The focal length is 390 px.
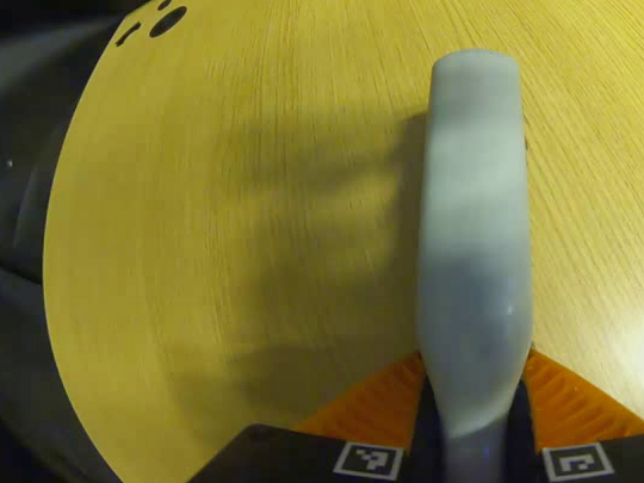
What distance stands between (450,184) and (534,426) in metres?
0.087

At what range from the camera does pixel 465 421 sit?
9.6 centimetres

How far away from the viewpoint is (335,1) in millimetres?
233

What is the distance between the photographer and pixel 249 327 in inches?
7.39

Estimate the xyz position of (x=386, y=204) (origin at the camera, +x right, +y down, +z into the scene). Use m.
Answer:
(0.030, -0.019, 0.172)

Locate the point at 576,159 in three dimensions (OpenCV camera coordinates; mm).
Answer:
(112, -40, 138)

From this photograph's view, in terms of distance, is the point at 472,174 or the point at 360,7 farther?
the point at 360,7

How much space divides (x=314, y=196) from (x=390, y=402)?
0.117 meters

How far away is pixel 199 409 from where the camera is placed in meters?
0.193

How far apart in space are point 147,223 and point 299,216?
122 millimetres

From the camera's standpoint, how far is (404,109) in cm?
18.2

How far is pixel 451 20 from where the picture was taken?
0.612 feet

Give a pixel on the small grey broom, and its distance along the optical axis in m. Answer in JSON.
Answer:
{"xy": [475, 220], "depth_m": 0.106}

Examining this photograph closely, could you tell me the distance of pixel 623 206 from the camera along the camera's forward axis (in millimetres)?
124

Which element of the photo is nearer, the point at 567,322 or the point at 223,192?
the point at 567,322

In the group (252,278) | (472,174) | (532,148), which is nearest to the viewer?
(472,174)

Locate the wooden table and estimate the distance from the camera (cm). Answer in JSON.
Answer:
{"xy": [245, 161], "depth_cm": 21.7}

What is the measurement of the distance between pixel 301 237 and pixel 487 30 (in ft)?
0.556

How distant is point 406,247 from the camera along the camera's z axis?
16.3 cm
